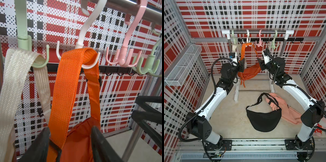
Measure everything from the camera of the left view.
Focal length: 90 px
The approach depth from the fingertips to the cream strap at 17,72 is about 3 centimeters.
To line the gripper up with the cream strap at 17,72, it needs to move 6 centimeters left.
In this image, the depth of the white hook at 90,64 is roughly 19 centimeters.
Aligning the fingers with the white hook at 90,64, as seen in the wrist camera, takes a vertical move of 3 centimeters up.
